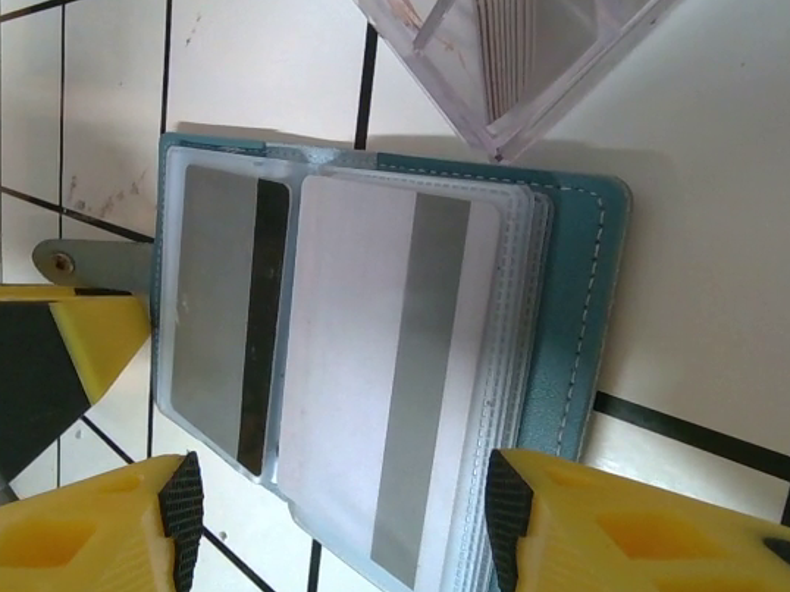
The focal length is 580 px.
Prompt: Suppose a bug flipped the camera feed horizontally. Would the dark strip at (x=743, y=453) then show up to the left or right of the thin credit card at (x=234, y=229)?
Response: Left.

Prompt: To slide the thin credit card at (x=234, y=229) until it touches the dark strip, which way, right or left, must the thin credit card at (x=234, y=229) be pushed as seen in the image?
Response: Right.

Prompt: Suppose someone insists the thin credit card at (x=234, y=229) is not farther from the camera than the dark strip. Are they right or wrong?
Response: Wrong.

